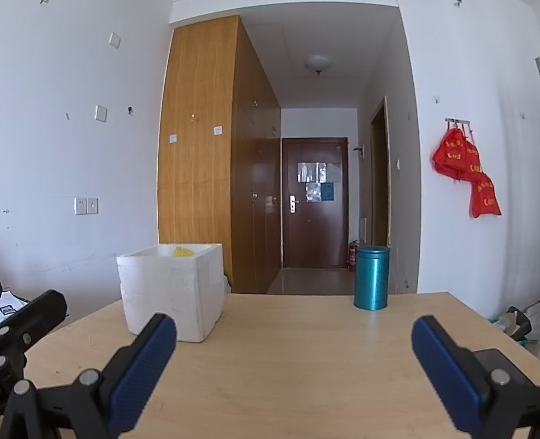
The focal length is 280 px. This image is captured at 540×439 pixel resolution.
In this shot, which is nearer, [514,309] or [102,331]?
[102,331]

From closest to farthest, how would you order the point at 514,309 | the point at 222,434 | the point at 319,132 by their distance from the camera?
the point at 222,434
the point at 514,309
the point at 319,132

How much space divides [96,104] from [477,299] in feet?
8.900

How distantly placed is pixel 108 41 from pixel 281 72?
2.142 metres

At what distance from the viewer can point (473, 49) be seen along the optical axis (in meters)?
1.426

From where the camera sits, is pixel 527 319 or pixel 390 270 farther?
pixel 390 270

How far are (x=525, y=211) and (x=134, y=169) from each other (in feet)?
9.064

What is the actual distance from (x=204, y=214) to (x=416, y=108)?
160.3 centimetres

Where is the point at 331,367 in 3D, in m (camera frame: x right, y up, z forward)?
(0.090, -0.223, 0.378)

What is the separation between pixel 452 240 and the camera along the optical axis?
1552mm

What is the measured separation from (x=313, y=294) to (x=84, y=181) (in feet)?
8.278

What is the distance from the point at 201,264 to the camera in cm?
48.8

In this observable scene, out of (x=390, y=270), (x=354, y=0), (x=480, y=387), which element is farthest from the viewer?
(x=390, y=270)

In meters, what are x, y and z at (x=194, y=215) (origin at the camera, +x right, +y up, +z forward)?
(-0.533, 0.031, 1.946)

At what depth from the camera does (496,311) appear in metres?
1.498

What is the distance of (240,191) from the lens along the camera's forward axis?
215.4 cm

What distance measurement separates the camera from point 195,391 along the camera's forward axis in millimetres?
319

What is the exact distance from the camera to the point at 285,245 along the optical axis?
14.233 feet

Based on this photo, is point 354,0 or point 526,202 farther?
point 354,0

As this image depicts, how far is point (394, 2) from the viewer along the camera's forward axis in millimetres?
1522

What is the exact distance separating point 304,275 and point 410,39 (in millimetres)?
3167

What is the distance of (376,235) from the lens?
9.892 feet

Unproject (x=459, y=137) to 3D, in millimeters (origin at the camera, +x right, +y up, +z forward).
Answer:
(1179, 544, 1444)
